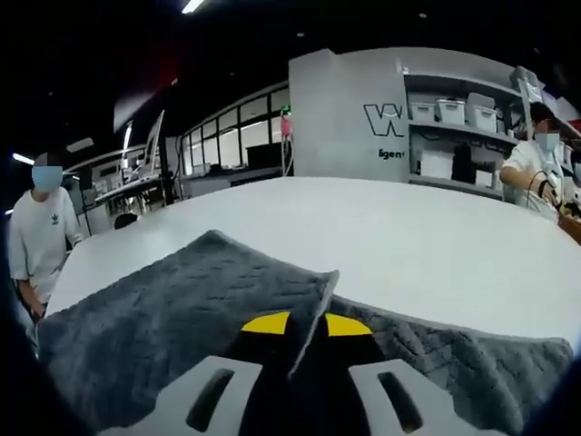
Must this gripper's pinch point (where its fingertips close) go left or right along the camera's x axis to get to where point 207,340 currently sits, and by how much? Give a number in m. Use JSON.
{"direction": "left", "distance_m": 0.078}

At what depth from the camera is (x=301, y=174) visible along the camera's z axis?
2.763 meters

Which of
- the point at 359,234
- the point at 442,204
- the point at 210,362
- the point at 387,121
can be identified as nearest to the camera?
the point at 210,362

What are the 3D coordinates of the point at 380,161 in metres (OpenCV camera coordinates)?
(1.061, -0.865, 2.262)

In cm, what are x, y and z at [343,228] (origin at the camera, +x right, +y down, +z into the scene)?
(7.2, 0.2, 31.2)

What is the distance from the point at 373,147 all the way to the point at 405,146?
1.429 ft

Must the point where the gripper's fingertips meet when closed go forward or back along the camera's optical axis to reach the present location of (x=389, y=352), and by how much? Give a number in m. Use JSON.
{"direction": "back", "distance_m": 0.034}

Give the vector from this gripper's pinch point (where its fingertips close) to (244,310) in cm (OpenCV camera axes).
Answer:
(-5.6, 1.1, 1.2)

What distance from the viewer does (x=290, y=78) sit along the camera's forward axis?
7.594 ft

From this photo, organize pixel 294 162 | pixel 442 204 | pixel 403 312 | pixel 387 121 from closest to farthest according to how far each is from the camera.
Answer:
1. pixel 403 312
2. pixel 442 204
3. pixel 387 121
4. pixel 294 162

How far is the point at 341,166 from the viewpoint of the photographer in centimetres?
250.3

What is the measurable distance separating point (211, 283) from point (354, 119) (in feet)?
8.873

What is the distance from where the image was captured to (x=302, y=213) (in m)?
0.403

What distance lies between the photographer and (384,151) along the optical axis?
2208 millimetres

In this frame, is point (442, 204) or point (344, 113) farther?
point (344, 113)

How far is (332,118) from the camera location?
231.3 cm

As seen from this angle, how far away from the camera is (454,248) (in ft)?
0.693

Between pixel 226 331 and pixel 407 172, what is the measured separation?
2.537m

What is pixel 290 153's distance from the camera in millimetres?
2671

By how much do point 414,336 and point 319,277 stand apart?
10.2 cm

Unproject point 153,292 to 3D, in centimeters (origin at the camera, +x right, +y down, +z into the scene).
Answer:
(-15.7, 7.0, 15.3)

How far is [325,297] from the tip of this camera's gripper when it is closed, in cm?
2.1

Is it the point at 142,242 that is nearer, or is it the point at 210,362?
the point at 210,362

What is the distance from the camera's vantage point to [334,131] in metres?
2.373

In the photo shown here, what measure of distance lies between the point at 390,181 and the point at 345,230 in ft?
7.623

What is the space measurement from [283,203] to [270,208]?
0.051 meters

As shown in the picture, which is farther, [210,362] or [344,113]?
[344,113]
